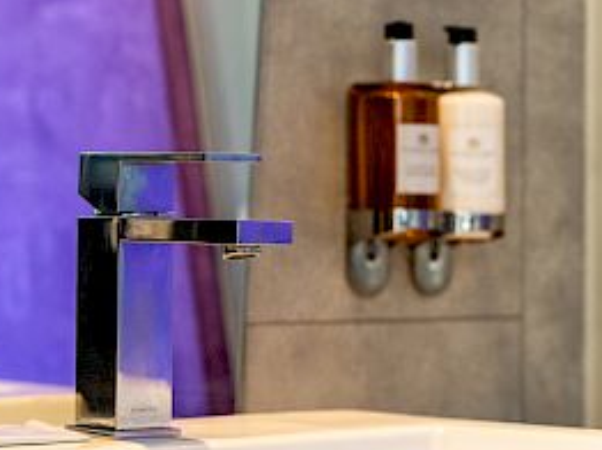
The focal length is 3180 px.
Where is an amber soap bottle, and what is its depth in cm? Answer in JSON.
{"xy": [396, 145], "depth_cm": 233.8}
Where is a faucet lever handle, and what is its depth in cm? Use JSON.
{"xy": [141, 177], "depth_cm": 202.8}
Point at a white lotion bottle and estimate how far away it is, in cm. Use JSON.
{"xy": [469, 143], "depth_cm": 234.1}
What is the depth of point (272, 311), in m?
2.345
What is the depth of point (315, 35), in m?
2.372
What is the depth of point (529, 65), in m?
2.504
